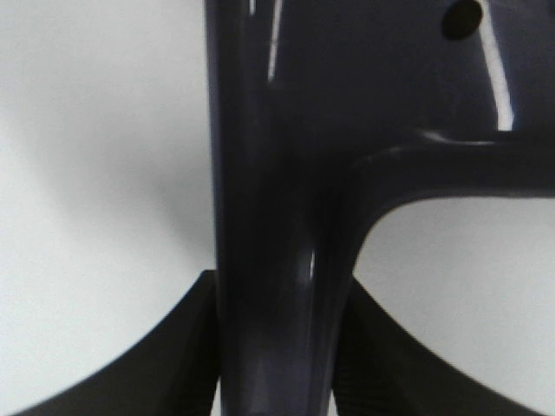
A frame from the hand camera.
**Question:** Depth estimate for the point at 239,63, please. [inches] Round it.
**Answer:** 4 inches

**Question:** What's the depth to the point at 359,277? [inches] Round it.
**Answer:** 5 inches

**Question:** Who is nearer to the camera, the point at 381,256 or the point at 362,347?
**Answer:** The point at 362,347

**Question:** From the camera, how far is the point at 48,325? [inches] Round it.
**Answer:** 6 inches

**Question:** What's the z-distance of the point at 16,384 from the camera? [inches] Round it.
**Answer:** 7 inches

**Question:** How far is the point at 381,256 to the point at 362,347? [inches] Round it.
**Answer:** 2 inches

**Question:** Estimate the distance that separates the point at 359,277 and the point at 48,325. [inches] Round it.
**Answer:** 4 inches

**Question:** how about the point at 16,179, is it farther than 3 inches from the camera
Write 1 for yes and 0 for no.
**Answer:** 1

